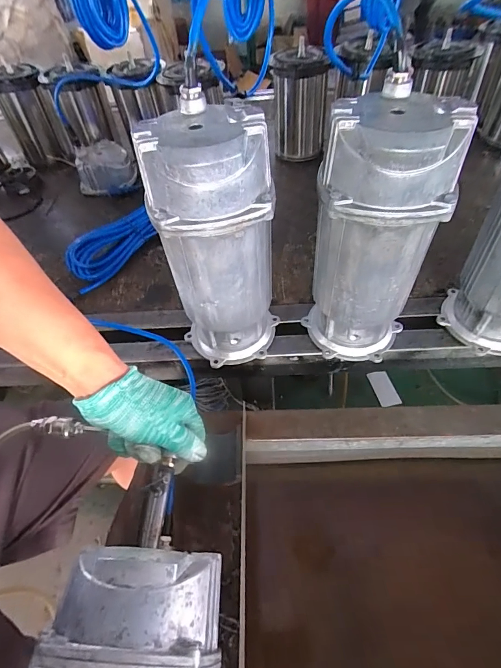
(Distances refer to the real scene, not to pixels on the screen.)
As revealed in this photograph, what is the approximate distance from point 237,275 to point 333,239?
0.109 meters

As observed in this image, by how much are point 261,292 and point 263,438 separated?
0.182 m

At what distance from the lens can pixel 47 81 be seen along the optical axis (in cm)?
80.2

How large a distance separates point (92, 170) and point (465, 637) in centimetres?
105.4

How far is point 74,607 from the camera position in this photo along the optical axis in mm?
260

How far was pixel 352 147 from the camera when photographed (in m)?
0.310

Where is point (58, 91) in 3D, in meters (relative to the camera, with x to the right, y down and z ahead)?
(-0.436, -0.552, 0.818)

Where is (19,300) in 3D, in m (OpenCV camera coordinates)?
(-0.199, -0.029, 0.310)

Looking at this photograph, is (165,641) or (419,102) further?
(419,102)

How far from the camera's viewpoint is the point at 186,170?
30.3 centimetres

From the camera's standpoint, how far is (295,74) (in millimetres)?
757

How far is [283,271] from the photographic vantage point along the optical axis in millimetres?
628

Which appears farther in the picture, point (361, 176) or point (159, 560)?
point (361, 176)

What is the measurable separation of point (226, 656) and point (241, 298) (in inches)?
13.56

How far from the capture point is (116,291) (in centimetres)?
62.3

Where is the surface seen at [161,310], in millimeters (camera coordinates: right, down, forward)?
(-147, -38, 597)

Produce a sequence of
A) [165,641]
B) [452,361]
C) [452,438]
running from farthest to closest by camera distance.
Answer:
[452,361]
[452,438]
[165,641]

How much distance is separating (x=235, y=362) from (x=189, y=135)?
29.1cm

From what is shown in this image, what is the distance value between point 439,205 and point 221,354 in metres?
0.317

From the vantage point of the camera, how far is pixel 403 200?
1.043ft

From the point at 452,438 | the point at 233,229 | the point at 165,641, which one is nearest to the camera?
the point at 165,641

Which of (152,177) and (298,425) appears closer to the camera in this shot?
(152,177)

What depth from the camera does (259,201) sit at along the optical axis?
341 millimetres
